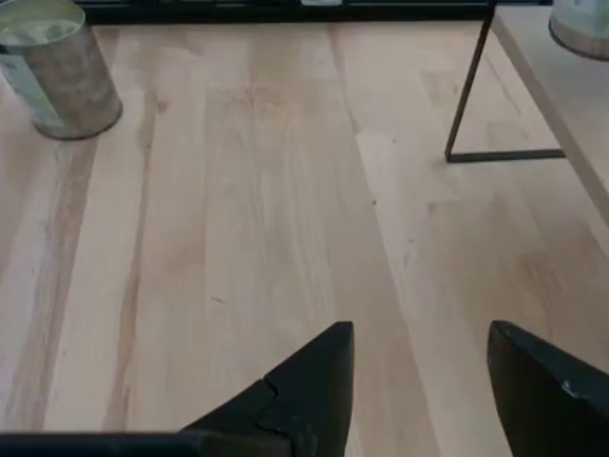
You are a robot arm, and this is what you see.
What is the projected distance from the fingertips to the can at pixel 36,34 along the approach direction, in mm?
~307 millimeters
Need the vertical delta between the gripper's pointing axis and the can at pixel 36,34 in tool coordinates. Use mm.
up 94 millimeters
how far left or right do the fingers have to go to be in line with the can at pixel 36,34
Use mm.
left 276 millimeters
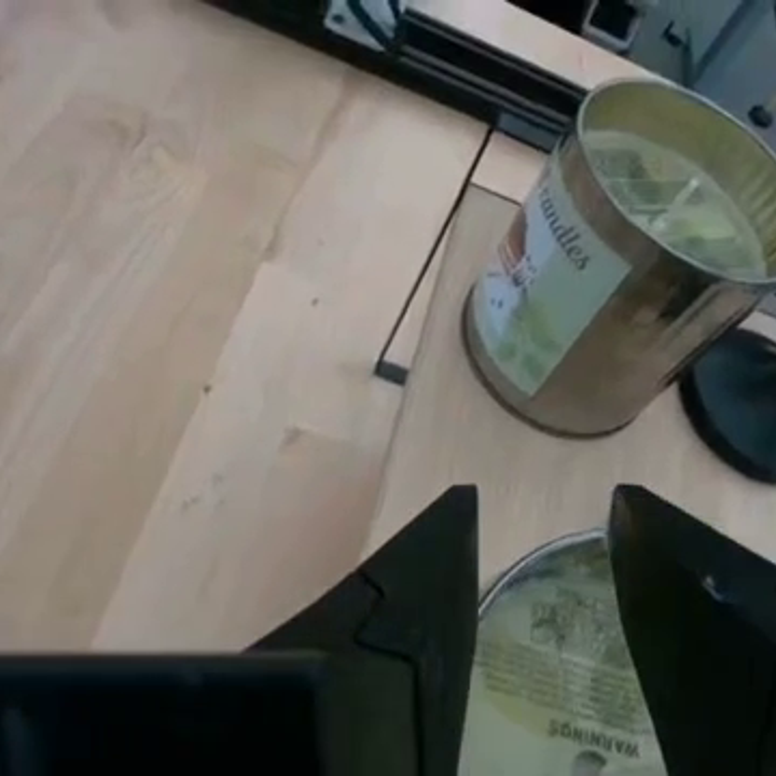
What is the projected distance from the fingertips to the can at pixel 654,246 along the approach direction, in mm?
~81 millimeters
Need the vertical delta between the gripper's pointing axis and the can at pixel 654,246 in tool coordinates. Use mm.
up 28 millimeters
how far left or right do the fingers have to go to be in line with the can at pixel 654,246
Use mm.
right 35 millimeters
